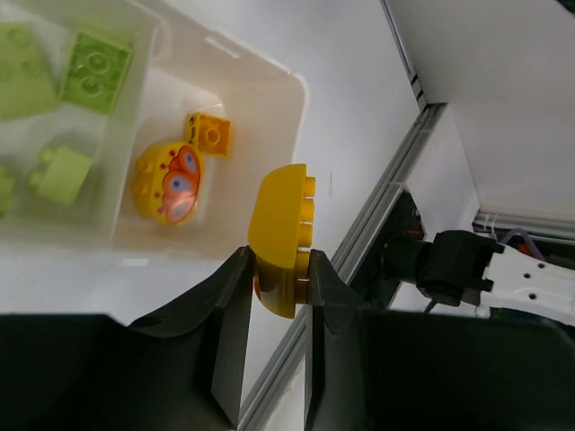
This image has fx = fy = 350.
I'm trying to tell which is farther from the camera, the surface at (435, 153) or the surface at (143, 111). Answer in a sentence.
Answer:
The surface at (435, 153) is more distant.
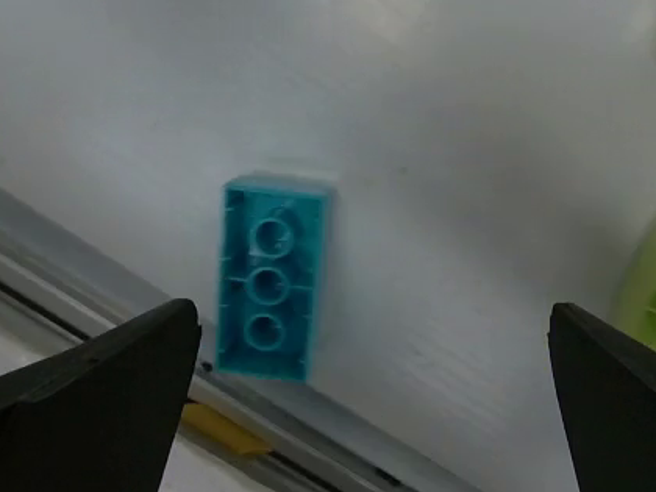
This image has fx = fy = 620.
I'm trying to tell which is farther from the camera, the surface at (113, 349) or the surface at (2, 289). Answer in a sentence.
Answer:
The surface at (2, 289) is more distant.
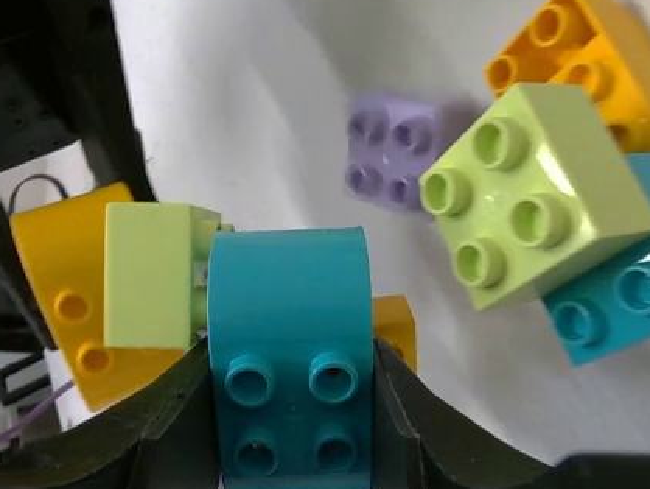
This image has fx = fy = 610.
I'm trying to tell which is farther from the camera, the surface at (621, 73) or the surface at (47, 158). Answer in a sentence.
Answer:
The surface at (47, 158) is more distant.
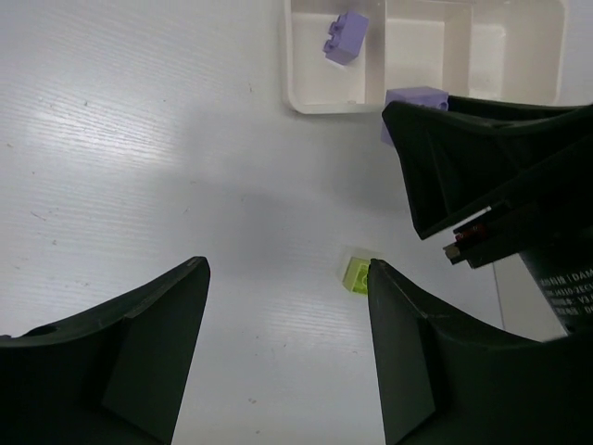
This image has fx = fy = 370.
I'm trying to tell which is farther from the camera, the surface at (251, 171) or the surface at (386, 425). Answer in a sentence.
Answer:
The surface at (251, 171) is more distant.
